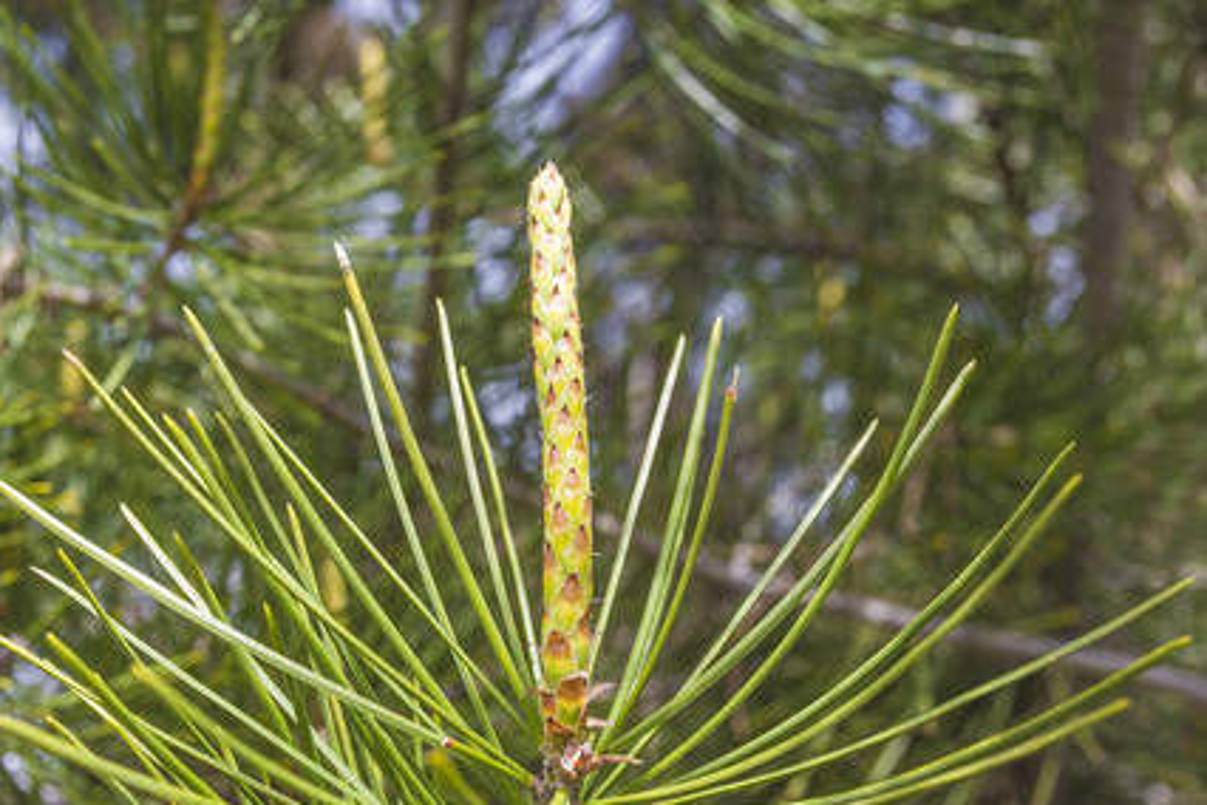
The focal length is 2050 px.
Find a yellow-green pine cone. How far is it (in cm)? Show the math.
Location: (562, 449)
Edge pixels: (551, 165), (573, 727)
Size in pixels = √((573 − 551)² + (727 − 165)²) = 562 px
True size ≈ 11.0 cm
Distance = focal length × true size / size in pixels = 2050 × 11.0 / 562 = 40.1 cm
